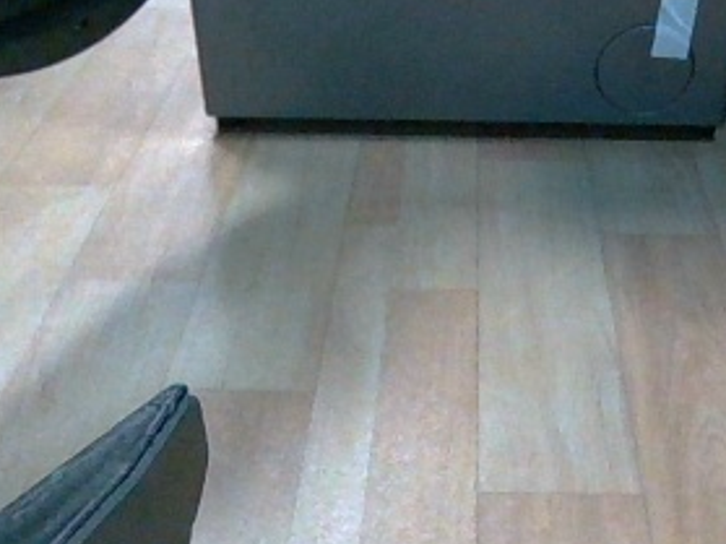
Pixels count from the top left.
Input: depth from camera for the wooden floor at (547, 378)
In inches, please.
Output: ~35.2 in
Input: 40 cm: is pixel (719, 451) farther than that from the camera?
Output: Yes
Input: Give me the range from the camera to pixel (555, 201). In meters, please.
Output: ~1.103 m
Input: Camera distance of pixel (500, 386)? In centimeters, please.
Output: ~88.9 cm
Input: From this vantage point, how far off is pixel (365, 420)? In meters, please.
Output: ~0.866 m
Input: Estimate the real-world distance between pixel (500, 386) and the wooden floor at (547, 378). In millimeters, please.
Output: ~43 mm
